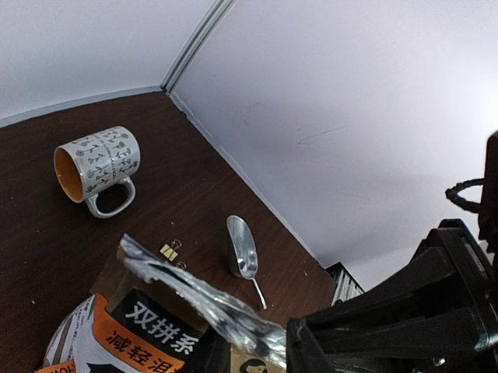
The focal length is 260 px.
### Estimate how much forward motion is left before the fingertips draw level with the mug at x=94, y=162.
23 cm

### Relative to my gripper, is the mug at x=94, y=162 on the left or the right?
left

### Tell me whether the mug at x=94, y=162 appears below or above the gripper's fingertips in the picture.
above

